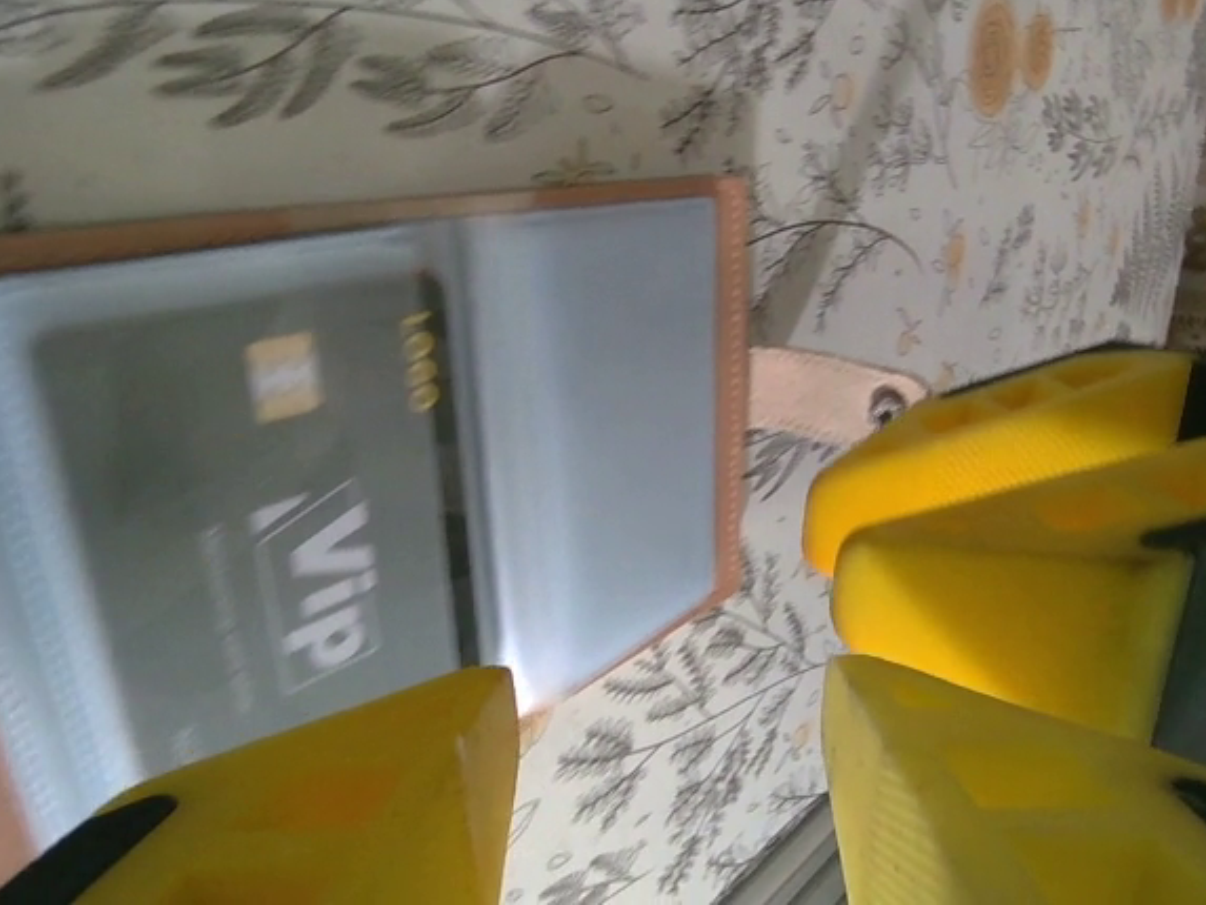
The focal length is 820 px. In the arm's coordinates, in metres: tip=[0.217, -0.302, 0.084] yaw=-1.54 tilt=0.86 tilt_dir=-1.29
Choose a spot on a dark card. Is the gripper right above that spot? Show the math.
Dark card: at (249, 506)
Spot straight below the gripper: (401, 558)
Error right in the image ≈ -0.022 m
Error up in the image ≈ 0.016 m
Image right, in the arm's axes = (cos(yaw), sin(yaw)) = (cos(-1.54), sin(-1.54)) = (0.031, -1.000)
Image up, in the arm's axes = (-sin(yaw), cos(yaw)) = (1.000, 0.031)
Move = error right * image right + error up * image up = -0.022 * (0.031, -1.000) + 0.016 * (1.000, 0.031) = (0.015, 0.022) m
New position = tip + move = (0.217, -0.302) + (0.015, 0.022) = (0.232, -0.280) m
Length of the move = sqrt(0.015^2 + 0.022^2) = 0.027 m
Lined up (within 0.02 m)? 0.027 >= 0.02, so no
